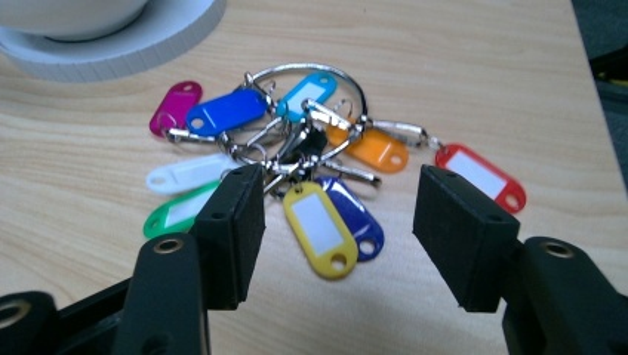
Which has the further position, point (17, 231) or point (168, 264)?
point (17, 231)

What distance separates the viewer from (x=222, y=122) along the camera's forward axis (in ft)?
0.574

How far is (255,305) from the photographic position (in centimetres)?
13.5

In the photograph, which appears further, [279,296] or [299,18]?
[299,18]

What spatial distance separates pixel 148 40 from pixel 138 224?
12.9 centimetres

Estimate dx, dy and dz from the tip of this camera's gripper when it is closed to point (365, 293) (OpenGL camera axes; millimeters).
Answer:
(13, -43, -24)

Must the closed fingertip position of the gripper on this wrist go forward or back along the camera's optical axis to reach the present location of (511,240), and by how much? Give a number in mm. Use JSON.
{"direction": "back", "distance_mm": 43}

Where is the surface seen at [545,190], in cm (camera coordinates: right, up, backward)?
(11.8, -0.7, -16.3)

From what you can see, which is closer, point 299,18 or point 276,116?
point 276,116

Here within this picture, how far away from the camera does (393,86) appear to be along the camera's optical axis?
0.673ft

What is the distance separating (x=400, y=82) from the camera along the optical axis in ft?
0.680

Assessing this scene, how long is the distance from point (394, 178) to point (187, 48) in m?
0.171

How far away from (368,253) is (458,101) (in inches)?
4.57

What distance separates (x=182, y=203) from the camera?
0.497ft

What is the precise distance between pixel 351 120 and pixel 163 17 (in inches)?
6.17

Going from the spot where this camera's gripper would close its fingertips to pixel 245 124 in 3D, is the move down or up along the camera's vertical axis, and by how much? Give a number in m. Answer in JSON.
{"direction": "up", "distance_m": 0.036}

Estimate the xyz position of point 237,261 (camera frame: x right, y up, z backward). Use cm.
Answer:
(-1.7, -1.9, -7.3)

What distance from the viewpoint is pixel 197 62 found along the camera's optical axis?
0.221 meters

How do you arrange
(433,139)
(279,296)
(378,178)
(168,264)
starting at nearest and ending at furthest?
(168,264), (279,296), (378,178), (433,139)

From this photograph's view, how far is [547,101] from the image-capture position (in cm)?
19.7

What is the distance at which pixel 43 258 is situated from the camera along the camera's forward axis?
14.7 cm

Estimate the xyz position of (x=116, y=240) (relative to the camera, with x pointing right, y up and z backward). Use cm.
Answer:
(-9.3, -3.0, -15.1)

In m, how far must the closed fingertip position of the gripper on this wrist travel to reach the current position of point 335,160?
0.063

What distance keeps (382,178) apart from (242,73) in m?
0.118

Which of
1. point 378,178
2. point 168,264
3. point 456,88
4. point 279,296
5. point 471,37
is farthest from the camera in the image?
point 471,37

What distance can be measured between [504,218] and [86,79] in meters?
0.248

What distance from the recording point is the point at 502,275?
71 millimetres
